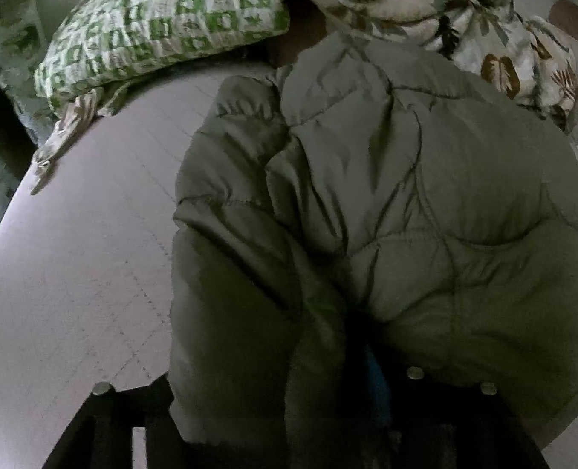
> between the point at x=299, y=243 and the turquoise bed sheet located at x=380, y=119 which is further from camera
Not in view
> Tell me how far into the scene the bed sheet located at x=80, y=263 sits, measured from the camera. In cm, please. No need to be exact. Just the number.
19
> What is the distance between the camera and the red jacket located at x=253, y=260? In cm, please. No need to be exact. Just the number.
No red jacket in this image
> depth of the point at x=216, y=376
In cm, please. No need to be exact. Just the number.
7
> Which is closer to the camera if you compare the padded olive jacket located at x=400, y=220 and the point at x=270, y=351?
point at x=270, y=351
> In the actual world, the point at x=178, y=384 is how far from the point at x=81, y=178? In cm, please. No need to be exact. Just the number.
34
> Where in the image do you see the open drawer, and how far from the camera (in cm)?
Not in frame
